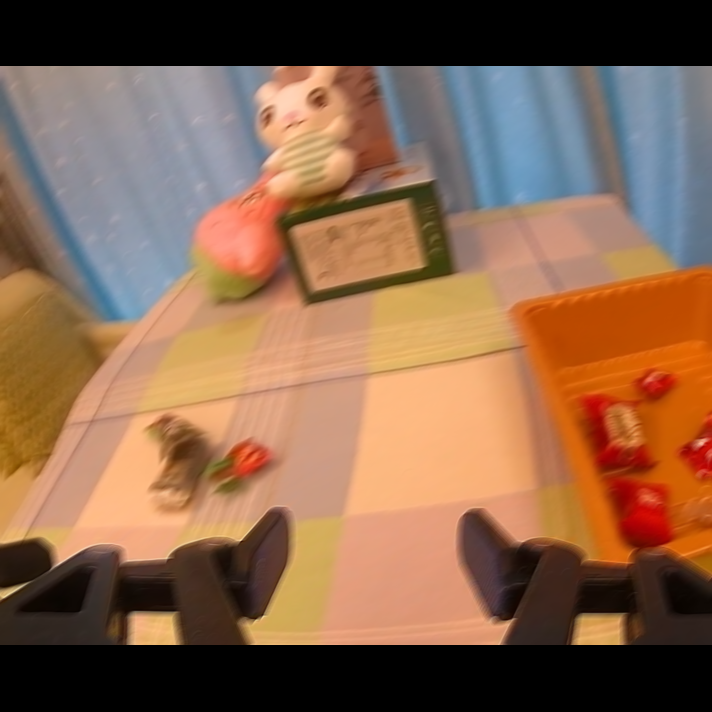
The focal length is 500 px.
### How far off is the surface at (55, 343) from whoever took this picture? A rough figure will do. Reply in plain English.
The surface at (55, 343) lies at roughly 50 in from the camera.

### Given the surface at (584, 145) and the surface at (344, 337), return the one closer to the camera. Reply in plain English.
In the comparison between the surface at (584, 145) and the surface at (344, 337), the closer to the camera is the surface at (344, 337).

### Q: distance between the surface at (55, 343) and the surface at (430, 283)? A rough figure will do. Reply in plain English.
As the crow flies, the surface at (55, 343) to the surface at (430, 283) is 44 in.

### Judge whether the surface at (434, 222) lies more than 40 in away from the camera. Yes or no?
no

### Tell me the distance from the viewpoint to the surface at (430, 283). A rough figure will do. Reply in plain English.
Looking through the camera, the surface at (430, 283) is about 25 in away.

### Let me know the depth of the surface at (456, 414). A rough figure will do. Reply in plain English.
In camera coordinates, the surface at (456, 414) has a depth of 17 in.

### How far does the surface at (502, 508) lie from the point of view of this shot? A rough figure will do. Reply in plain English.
In this image, the depth of the surface at (502, 508) is roughly 14 in.

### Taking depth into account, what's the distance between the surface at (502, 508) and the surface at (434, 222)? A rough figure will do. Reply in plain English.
The actual distance between the surface at (502, 508) and the surface at (434, 222) is close to 15 in.

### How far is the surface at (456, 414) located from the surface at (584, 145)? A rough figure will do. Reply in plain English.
distance from the surface at (456, 414) to the surface at (584, 145) is roughly 23 in

